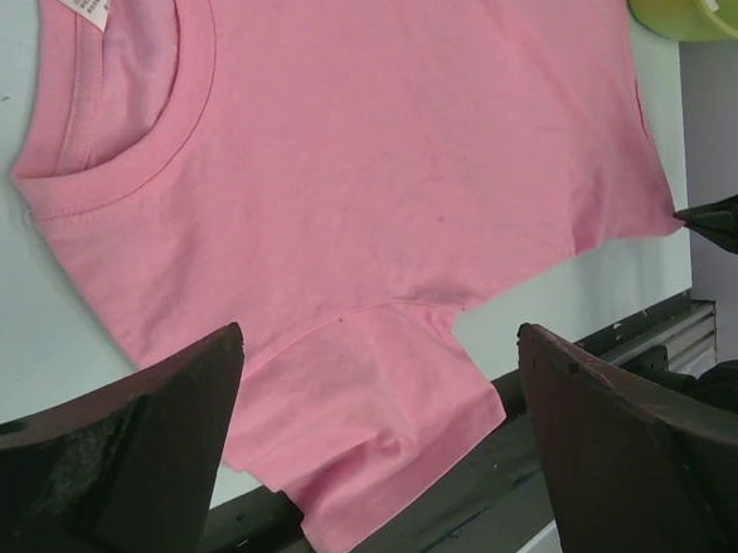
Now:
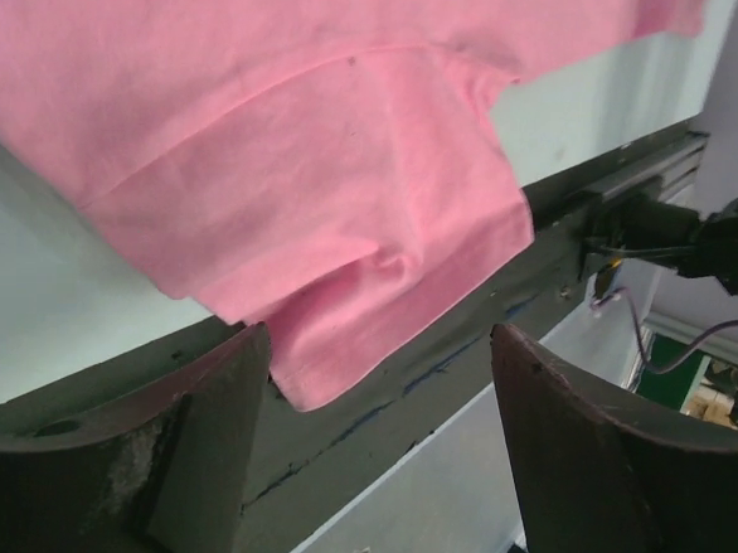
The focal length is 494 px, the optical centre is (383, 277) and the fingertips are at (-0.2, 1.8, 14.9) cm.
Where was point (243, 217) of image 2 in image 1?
[276, 419]
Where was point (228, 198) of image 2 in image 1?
[266, 409]
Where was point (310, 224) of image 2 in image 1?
[321, 420]
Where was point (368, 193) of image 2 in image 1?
[358, 396]
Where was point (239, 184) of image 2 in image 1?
[273, 401]
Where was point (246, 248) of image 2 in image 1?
[280, 437]
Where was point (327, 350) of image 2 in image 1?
[345, 512]
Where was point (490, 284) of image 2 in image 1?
[487, 457]
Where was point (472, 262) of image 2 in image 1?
[457, 439]
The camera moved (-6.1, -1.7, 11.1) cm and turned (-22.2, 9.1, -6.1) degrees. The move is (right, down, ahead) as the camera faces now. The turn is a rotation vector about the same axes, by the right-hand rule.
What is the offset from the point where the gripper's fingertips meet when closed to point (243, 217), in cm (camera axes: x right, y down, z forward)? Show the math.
In image 1: (276, 419)
Lens distortion: small
Without the rotation = (276, 419) rotated by (22.2, -9.1, 6.1) degrees = (189, 209)
Shift in x = 189 - 243 = -54 px
Pixels from centre = 189 - 383 = -194 px
Depth = (focal length * move right - pixels from centre * move ahead) / shift = (494 * (-6.1) - (-194) * 11.1) / (-54) = (-3013.4 - (-2153.4)) / (-54) = -860 / (-54) = 15.9 cm
Right of the camera = (x - centre x) * depth / focal length = (243 - 383) * 15.9 / 494 = -4.5 cm
Down from the camera = (y - centre y) * depth / focal length = (217 - 277) * 15.9 / 494 = -1.9 cm
Offset = (right, down, depth) - fingertips = (-4.5, -1.9, 15.9) - (-0.2, 1.8, 14.9) = (-4.3, -3.7, 1.0) cm
Would the fingertips close on that exact spot? no
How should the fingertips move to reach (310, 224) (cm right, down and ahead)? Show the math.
In image 1: (321, 420)
Lens distortion: small
Without the rotation = (321, 420) rotated by (22.2, -9.1, 6.1) degrees = (237, 214)
Shift in x = 237 - 310 = -73 px
Pixels from centre = 237 - 383 = -146 px
Depth = (focal length * move right - pixels from centre * move ahead) / shift = (494 * (-6.1) - (-146) * 11.1) / (-73) = (-3013.4 - (-1620.6)) / (-73) = -1392.8 / (-73) = 19.1 cm
Right of the camera = (x - centre x) * depth / focal length = (310 - 383) * 19.1 / 494 = -2.8 cm
Down from the camera = (y - centre y) * depth / focal length = (224 - 277) * 19.1 / 494 = -2.0 cm
Offset = (right, down, depth) - fingertips = (-2.8, -2.0, 19.1) - (-0.2, 1.8, 14.9) = (-2.6, -3.8, 4.2) cm
Would the fingertips close on that exact spot? no
